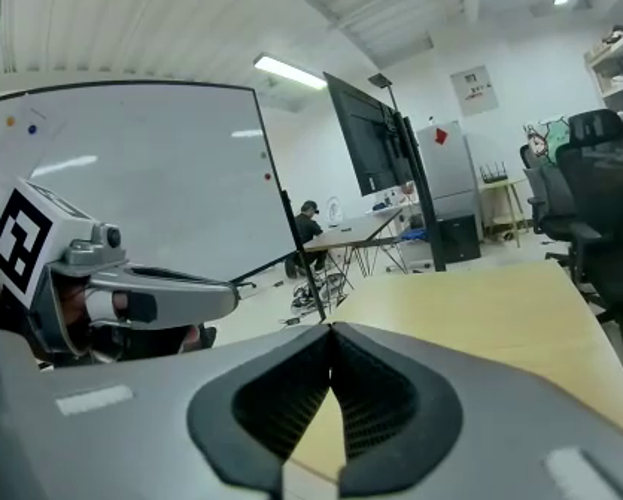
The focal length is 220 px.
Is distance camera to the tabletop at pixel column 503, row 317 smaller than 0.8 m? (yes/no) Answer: Yes.
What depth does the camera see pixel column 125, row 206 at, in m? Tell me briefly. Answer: 0.66 m from the camera.
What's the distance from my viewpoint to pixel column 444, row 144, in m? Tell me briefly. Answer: About 2.10 m from the camera.
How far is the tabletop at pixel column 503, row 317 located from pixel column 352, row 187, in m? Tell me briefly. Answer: 3.36 m or so.
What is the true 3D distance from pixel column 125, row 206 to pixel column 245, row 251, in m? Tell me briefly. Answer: Roughly 0.49 m in a straight line.
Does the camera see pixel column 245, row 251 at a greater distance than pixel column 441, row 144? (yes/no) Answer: No.
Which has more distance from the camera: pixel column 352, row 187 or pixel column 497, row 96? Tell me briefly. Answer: Pixel column 352, row 187, I'd say.
